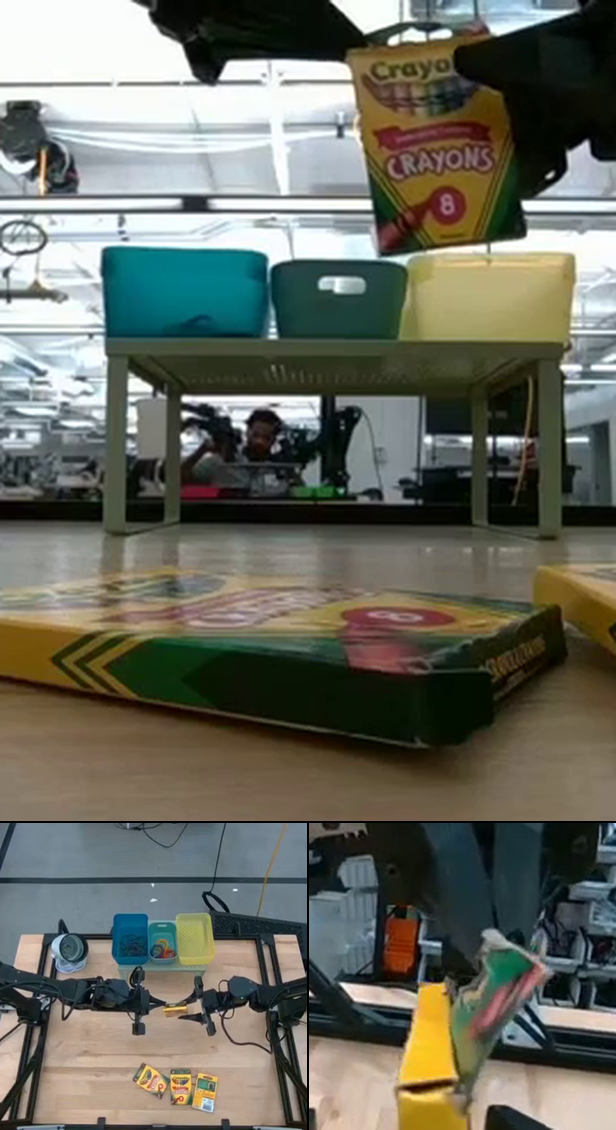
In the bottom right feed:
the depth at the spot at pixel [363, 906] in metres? 2.875
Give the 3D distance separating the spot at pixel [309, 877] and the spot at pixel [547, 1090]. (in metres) 0.425
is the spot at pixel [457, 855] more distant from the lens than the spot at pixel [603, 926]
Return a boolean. false
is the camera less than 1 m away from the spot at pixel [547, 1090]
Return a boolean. true
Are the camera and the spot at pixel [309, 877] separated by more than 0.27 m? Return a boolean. false
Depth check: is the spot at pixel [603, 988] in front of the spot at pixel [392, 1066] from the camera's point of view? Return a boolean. false
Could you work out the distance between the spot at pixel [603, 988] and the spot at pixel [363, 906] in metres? 1.267
